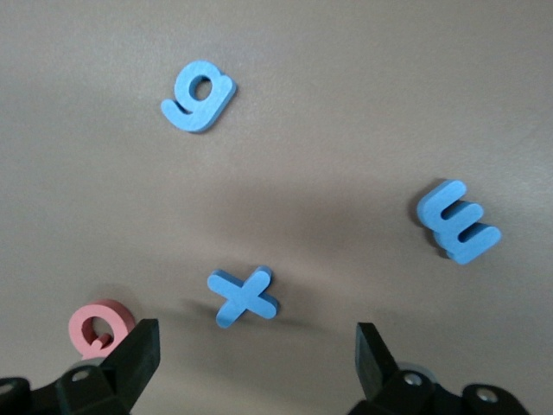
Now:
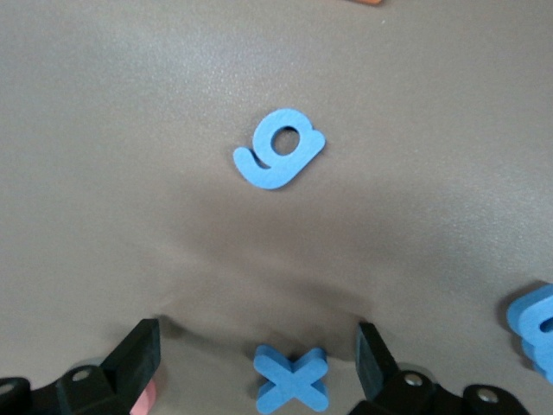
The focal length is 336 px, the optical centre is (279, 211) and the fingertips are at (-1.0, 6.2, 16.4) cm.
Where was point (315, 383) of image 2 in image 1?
[262, 293]
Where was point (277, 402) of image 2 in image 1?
[233, 315]
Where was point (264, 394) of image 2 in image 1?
[221, 309]
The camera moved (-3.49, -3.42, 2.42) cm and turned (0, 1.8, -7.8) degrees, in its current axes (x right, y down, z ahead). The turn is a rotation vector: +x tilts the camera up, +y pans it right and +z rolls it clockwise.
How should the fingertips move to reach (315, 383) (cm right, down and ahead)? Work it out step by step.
Match in image 1: (262, 293)
Lens distortion: small
With the camera's turn undone = (262, 293) rotated by (0, -1.8, 7.8) degrees = (240, 289)
Parallax in y = 289 - 383 = -94 px
Pixels from centre = 289 - 211 = 78 px
Depth = (focal length * move down - pixels from centre * move ahead) / parallax = (336 * (-3.42) - 78 * 2.42) / (-94) = (-1149.12 - 188.76) / (-94) = -1337.88 / (-94) = 14.2 cm
Right of the camera = (x - centre x) * depth / focal length = (315 - 279) * 14.2 / 336 = 1.5 cm
Down from the camera = (y - centre y) * depth / focal length = (383 - 211) * 14.2 / 336 = 7.3 cm
From the fingertips = (right, down, depth) - fingertips = (1.5, 7.3, 14.2) - (-1.0, 6.2, 16.4) = (2.5, 1.1, -2.2) cm
If I closed now, would that point be between the fingertips? maybe
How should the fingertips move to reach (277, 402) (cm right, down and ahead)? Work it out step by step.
Match in image 1: (233, 315)
Lens distortion: small
With the camera's turn undone = (233, 315) rotated by (0, -1.8, 7.8) degrees = (208, 308)
Parallax in y = 308 - 402 = -94 px
Pixels from centre = 308 - 211 = 97 px
Depth = (focal length * move down - pixels from centre * move ahead) / parallax = (336 * (-3.42) - 97 * 2.42) / (-94) = (-1149.12 - 234.74) / (-94) = -1383.86 / (-94) = 14.7 cm
Right of the camera = (x - centre x) * depth / focal length = (277 - 279) * 14.7 / 336 = -0.1 cm
Down from the camera = (y - centre y) * depth / focal length = (402 - 211) * 14.7 / 336 = 8.4 cm
From the fingertips = (right, down, depth) - fingertips = (-0.1, 8.4, 14.7) - (-1.0, 6.2, 16.4) = (0.9, 2.2, -1.7) cm
If I closed now, would that point be between the fingertips? no
